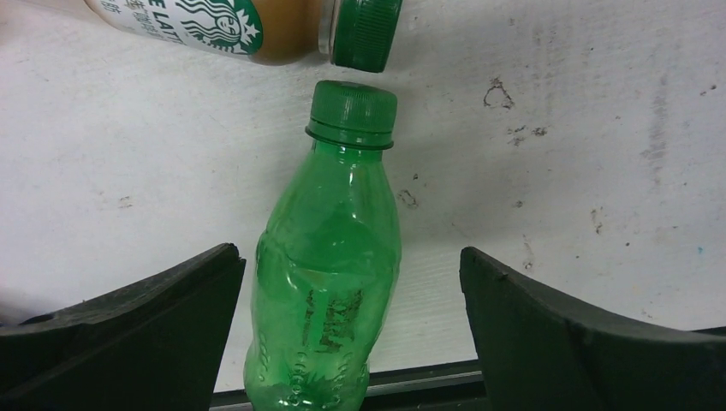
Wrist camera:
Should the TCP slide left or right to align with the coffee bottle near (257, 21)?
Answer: left
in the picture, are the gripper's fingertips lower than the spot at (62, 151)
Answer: yes
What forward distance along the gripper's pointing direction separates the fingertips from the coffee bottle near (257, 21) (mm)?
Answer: roughly 26 mm
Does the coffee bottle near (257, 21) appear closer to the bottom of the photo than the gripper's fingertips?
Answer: no
